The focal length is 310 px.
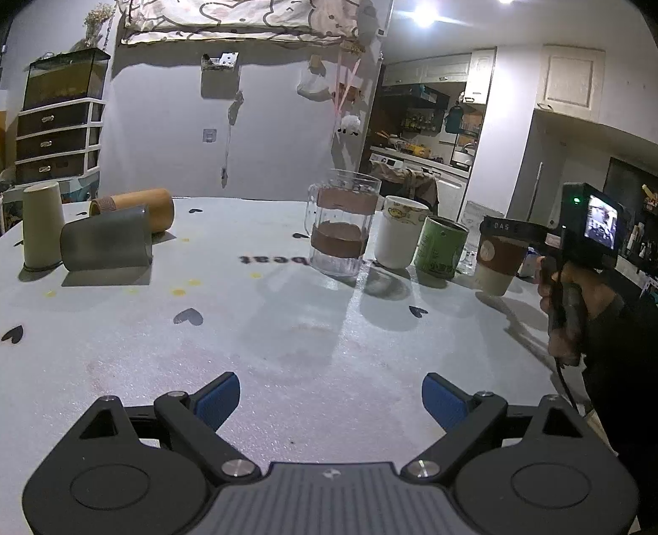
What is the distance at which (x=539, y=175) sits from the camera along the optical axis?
155.9 cm

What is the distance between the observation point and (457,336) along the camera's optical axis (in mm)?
326

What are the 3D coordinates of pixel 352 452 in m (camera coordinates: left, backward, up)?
(-0.015, -0.173, -0.115)

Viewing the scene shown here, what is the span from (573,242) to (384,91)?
3.562 meters

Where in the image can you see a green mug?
(443, 248)

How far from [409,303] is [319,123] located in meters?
1.105

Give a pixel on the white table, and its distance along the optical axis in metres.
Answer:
[290,346], 0.262 metres

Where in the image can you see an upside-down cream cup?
(41, 230)

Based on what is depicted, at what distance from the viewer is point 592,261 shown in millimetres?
232

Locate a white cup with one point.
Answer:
(398, 237)

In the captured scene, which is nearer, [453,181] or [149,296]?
[149,296]

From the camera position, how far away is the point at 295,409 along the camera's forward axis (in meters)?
0.198

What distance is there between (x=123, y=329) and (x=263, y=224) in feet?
1.157

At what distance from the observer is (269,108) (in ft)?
3.789

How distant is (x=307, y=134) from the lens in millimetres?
1256

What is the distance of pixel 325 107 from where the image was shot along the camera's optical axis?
122.3cm

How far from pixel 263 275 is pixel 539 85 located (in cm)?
204.2

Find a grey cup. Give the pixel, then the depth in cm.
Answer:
(105, 245), 29.3 cm

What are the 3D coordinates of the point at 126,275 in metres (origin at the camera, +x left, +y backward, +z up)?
(0.236, -0.314, -0.002)

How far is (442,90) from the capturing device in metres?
2.588

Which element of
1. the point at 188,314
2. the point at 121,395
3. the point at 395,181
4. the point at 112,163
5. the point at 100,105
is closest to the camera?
the point at 121,395

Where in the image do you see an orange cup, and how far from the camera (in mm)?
(161, 209), 410 mm
